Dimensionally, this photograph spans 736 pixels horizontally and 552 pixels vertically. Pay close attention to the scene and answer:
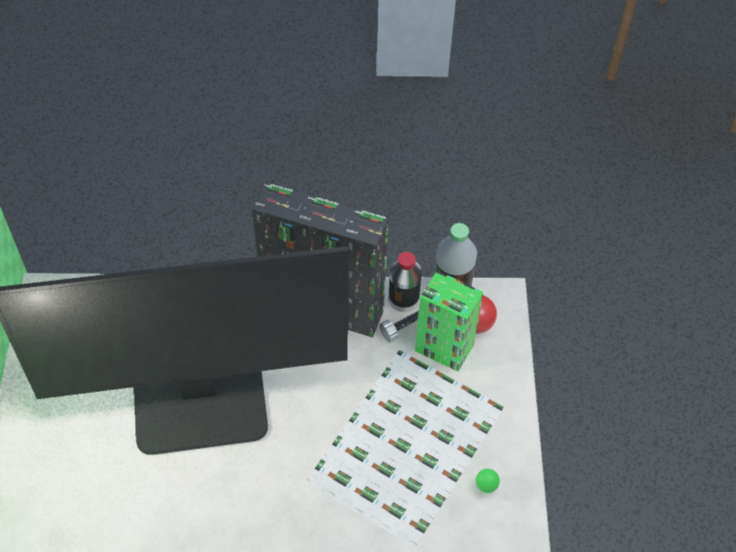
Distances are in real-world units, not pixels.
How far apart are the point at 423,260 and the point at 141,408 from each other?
3.813 feet

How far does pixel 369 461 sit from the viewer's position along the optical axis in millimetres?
1884

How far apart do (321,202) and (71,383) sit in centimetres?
49.1

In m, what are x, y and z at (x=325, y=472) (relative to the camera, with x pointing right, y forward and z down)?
(-0.070, 1.871, 0.323)

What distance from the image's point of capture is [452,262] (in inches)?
76.02

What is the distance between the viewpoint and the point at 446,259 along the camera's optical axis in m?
1.933

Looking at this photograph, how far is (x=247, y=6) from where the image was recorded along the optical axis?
3444 mm

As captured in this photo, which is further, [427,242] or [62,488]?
[427,242]

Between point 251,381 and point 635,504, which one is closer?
point 251,381

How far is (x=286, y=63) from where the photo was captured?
3.312 metres

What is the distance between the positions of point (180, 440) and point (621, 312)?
1.355m

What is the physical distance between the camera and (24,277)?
2.080 meters

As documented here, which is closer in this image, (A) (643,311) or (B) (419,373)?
(B) (419,373)

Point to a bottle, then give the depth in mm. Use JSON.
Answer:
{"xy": [405, 283], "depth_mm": 1977}

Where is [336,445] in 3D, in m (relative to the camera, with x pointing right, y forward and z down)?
(-0.053, 1.899, 0.283)

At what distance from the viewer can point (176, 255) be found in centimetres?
292.2

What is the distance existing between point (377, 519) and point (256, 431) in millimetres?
251

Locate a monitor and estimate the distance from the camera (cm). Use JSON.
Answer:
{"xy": [183, 339], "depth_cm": 175.7}

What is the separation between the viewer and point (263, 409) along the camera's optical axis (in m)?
1.924
